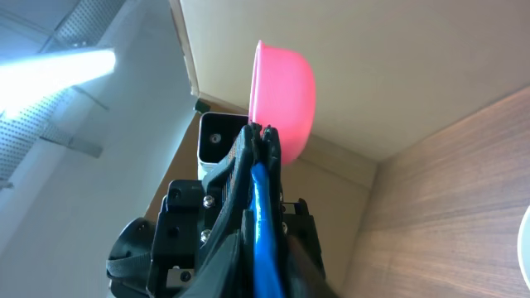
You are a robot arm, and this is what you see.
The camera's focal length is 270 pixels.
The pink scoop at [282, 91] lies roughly 7.4 centimetres from the fingertips.
